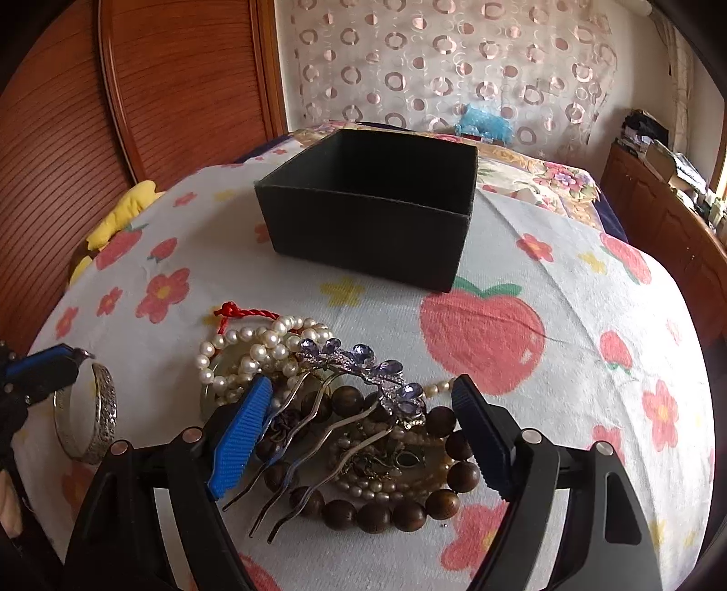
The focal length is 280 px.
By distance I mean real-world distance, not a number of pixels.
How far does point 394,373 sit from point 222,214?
0.751ft

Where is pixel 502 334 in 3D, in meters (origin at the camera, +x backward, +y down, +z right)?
(-0.144, 0.016, 0.079)

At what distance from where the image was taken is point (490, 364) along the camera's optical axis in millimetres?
133

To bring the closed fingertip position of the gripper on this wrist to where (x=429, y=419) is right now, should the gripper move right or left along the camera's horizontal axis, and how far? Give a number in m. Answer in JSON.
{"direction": "right", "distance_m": 0.026}

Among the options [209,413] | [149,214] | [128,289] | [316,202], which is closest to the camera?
[209,413]

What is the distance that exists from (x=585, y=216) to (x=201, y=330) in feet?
3.64

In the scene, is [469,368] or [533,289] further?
[533,289]

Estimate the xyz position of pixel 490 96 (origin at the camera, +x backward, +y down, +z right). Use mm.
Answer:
(-1302, -1369, 833)

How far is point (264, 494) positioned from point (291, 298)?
111 mm

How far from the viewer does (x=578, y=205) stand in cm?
76.9

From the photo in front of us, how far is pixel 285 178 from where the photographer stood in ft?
0.57

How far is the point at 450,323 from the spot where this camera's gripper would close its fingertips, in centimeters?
5.9

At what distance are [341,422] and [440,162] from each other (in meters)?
0.21

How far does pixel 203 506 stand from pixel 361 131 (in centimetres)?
26.5

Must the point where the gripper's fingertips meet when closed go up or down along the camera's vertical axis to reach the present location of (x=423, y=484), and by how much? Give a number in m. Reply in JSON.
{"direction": "down", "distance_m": 0.035}

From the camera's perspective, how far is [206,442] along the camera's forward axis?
0.07 meters

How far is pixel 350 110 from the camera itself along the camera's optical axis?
66.12 inches

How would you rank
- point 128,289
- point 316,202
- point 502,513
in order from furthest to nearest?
point 128,289 → point 316,202 → point 502,513

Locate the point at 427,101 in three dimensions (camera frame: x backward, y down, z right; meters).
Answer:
(-1.470, -1.373, 0.435)

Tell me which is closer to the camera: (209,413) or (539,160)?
(209,413)

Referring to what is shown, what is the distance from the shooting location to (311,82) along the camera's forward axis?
1549 millimetres

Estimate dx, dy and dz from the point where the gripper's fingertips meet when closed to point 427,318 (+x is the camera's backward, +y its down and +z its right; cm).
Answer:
(-2.5, -3.0, 3.5)

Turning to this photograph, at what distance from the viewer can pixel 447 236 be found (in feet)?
0.43

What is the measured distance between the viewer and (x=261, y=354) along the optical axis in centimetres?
11.5

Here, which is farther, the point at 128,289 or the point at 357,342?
the point at 128,289

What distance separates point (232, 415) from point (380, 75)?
81.89 inches

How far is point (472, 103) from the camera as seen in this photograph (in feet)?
4.55
